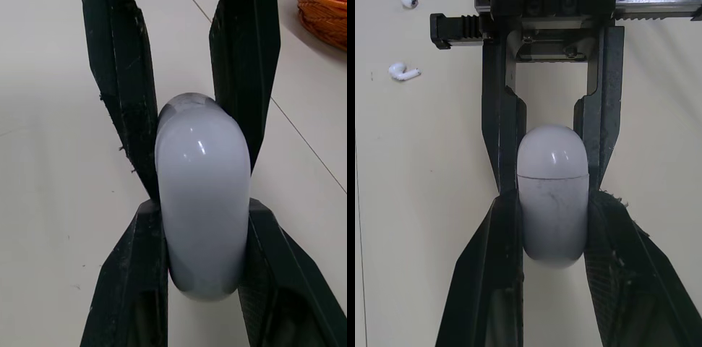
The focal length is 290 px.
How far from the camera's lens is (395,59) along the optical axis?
0.30 m

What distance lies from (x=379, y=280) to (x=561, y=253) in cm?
20.0

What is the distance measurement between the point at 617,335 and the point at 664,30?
25.3cm

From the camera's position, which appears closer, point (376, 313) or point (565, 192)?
point (565, 192)

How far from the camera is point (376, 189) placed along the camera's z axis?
0.818ft

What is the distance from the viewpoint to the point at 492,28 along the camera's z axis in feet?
0.35

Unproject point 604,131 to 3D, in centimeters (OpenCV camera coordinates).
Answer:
(2.8, -1.5, 10.3)

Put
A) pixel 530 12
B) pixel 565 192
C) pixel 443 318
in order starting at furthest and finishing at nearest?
1. pixel 530 12
2. pixel 565 192
3. pixel 443 318

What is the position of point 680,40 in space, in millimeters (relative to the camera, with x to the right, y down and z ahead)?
(126, -111, 232)

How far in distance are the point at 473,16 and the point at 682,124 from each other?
0.561 ft

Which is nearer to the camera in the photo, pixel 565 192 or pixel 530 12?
pixel 565 192

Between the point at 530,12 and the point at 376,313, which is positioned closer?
the point at 530,12

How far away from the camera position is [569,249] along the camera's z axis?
0.261 feet

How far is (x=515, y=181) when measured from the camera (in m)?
0.10

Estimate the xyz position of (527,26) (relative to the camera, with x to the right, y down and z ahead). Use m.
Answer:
(0.000, -0.057, 0.109)

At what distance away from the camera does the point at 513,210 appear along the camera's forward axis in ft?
0.26

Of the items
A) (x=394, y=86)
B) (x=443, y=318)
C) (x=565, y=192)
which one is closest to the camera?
(x=443, y=318)

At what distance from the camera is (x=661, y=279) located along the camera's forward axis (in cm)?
6.2

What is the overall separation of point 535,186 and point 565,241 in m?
0.02

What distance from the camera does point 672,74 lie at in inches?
8.82

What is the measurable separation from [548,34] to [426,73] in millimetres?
202

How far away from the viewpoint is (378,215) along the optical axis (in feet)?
0.79

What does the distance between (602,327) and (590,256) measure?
0.059 ft
